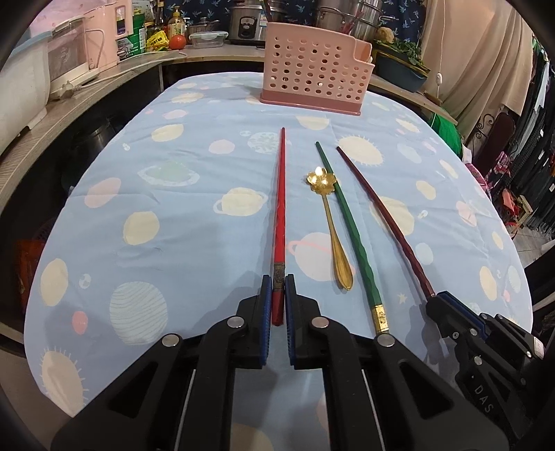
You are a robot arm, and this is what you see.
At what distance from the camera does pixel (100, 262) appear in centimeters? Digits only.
12.5
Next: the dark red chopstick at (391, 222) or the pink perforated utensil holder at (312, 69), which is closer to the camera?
dark red chopstick
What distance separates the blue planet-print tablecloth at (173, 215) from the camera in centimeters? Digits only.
16.2
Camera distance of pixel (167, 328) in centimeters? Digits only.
11.1
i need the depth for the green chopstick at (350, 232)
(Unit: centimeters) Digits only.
17.1
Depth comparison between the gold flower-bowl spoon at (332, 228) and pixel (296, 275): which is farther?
gold flower-bowl spoon at (332, 228)
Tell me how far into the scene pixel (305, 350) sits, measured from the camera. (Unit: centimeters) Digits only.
6.6
